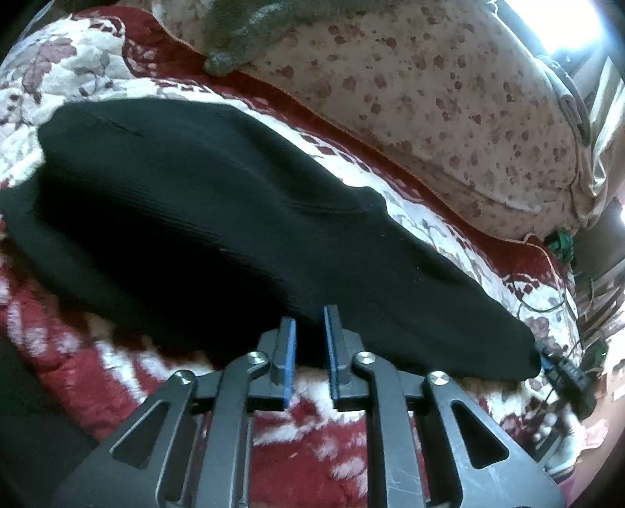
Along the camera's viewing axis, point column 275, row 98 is 13.5 inches out.
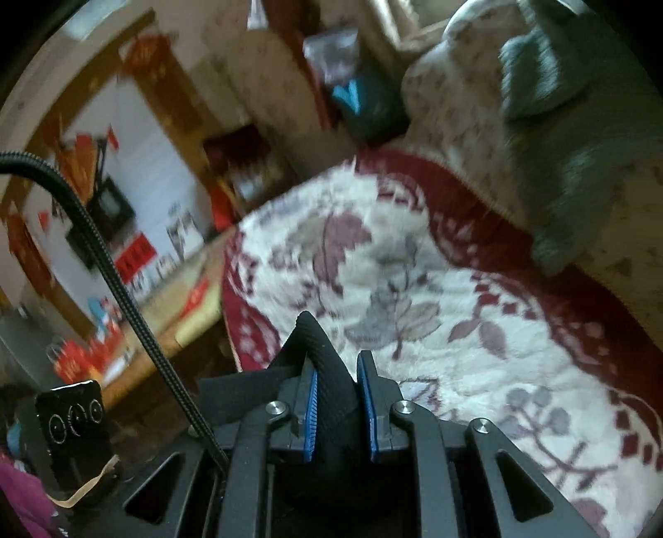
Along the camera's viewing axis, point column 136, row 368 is 24.0 inches out.
